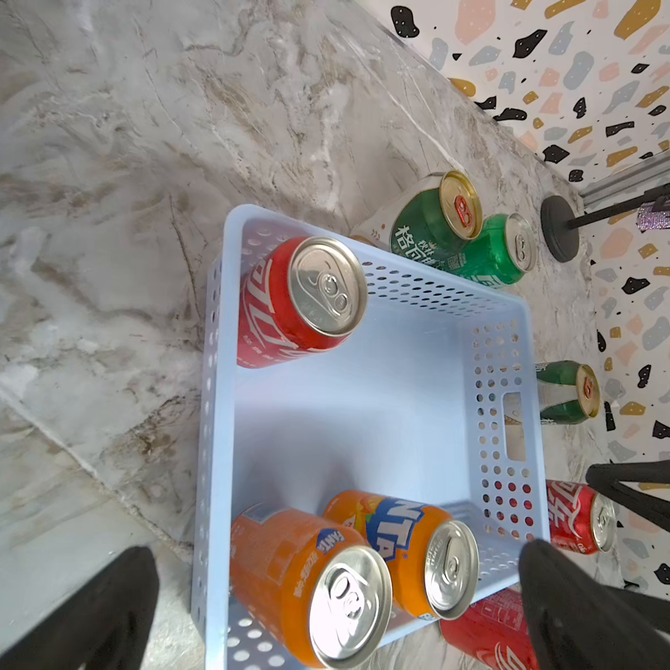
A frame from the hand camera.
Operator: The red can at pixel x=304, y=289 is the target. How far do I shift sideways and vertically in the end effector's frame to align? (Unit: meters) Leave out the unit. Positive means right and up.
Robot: -0.017, 0.023
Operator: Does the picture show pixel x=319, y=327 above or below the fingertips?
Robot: above
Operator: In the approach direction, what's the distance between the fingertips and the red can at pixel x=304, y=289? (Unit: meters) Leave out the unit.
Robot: 0.131
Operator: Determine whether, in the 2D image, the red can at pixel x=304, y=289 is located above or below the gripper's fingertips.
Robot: above
